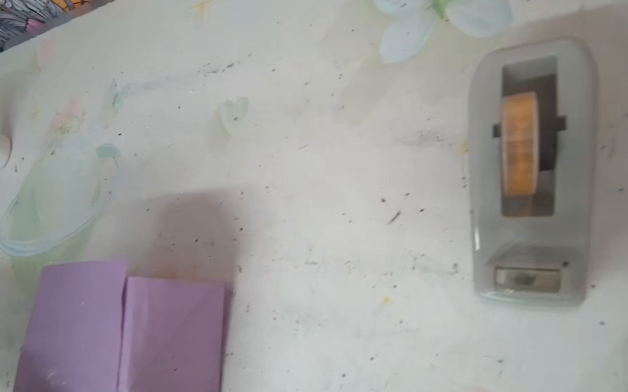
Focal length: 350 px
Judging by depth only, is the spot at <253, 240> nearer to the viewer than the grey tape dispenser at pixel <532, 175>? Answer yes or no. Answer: no
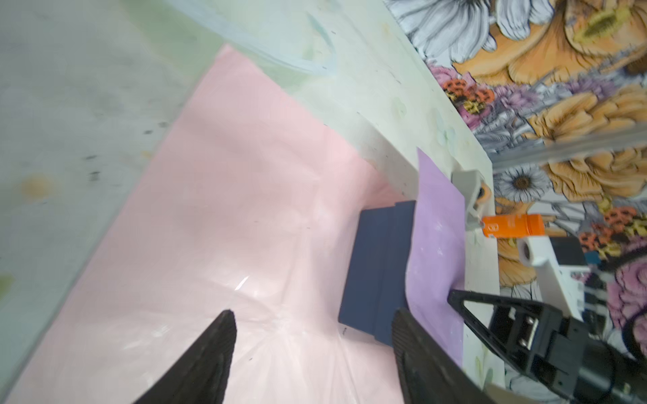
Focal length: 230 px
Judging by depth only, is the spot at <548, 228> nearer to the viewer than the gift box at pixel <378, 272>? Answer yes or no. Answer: no
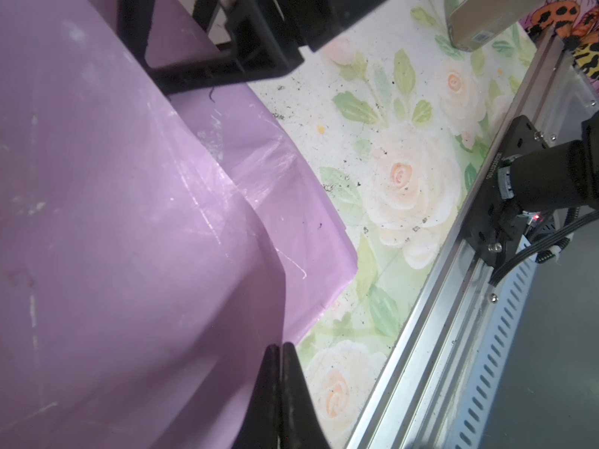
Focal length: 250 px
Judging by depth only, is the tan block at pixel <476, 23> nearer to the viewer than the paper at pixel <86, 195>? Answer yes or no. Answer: no
